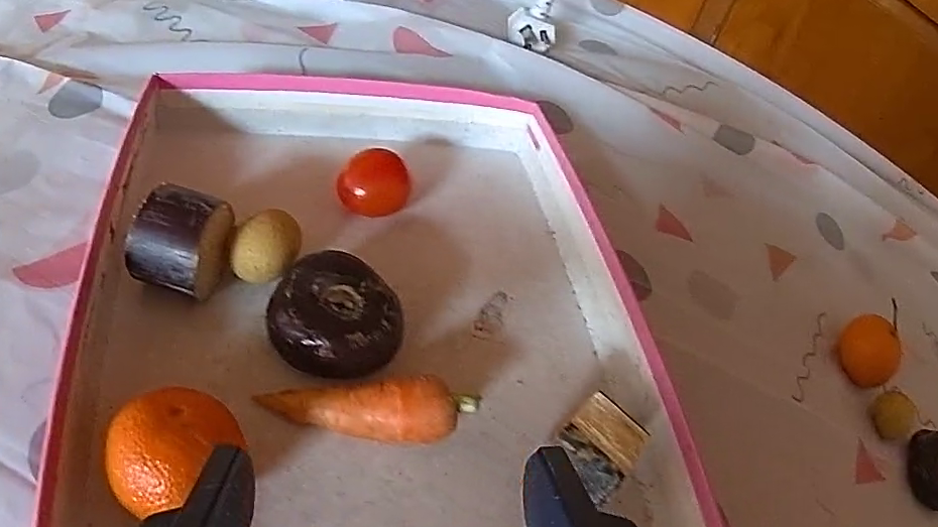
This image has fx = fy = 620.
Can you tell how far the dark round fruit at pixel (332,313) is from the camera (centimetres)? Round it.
Approximately 19 centimetres.

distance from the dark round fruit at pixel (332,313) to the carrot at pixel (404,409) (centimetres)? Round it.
Looks like 4 centimetres.

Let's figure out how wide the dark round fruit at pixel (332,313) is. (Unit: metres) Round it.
About 0.04 metres, judging by the image.

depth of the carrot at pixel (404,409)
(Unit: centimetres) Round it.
Estimated at 18 centimetres.

